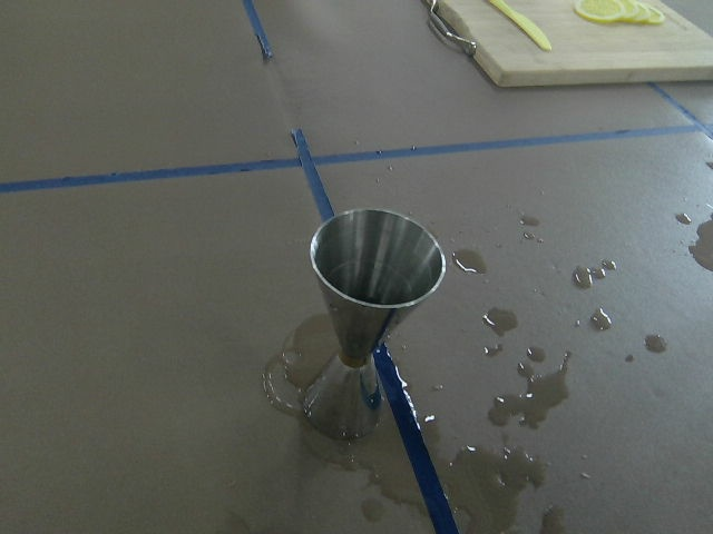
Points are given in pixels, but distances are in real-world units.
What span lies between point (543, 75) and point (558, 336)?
1.007 ft

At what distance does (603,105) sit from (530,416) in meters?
0.366

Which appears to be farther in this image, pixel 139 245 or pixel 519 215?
pixel 519 215

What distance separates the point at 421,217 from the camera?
37.0 cm

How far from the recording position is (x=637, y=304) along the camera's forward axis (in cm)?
34.2

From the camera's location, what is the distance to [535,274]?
13.67 inches

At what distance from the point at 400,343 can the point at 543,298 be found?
0.342 feet

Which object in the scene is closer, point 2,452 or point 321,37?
point 2,452

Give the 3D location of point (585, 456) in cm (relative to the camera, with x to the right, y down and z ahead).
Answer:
(11.8, 9.7, 26.7)

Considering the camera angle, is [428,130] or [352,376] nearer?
[352,376]

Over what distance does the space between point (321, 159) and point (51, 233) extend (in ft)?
0.622

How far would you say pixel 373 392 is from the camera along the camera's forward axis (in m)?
0.258

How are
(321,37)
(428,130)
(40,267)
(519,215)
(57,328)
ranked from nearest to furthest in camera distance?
(57,328)
(40,267)
(519,215)
(428,130)
(321,37)

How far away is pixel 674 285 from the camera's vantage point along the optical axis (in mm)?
357

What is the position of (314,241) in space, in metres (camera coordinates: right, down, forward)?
(-0.015, -0.010, 0.185)

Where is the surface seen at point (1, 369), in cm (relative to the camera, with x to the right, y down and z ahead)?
(-17.8, 5.0, 25.8)

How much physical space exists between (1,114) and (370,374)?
0.349 m

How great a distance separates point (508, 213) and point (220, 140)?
0.225m

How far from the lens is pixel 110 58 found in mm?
452

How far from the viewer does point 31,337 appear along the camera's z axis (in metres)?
0.271

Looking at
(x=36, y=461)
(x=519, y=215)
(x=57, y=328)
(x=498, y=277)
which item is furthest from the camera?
(x=519, y=215)

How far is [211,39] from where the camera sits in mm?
494

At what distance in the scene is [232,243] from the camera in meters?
0.332
